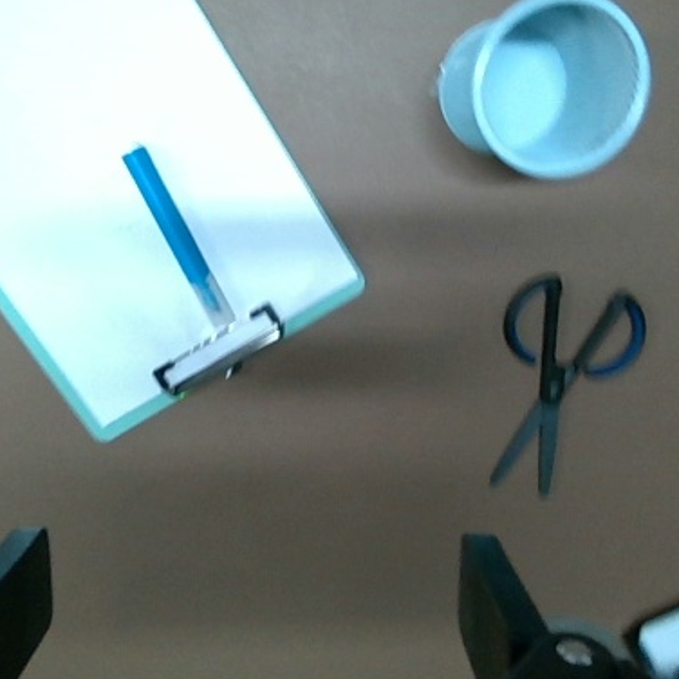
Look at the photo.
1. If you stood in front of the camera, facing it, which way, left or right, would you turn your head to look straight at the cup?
Left.
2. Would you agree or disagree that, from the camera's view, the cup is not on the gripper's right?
Disagree.
